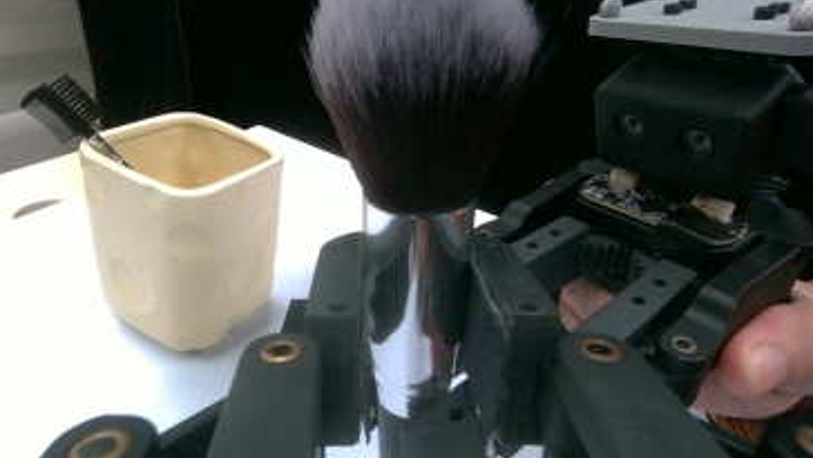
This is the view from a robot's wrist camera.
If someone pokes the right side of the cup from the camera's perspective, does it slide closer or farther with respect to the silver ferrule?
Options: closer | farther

farther

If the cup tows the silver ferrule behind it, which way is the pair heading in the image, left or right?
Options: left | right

left

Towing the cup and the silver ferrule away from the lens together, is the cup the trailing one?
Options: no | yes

no

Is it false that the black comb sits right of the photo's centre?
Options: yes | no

yes

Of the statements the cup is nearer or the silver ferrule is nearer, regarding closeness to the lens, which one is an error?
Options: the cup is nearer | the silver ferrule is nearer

the cup is nearer

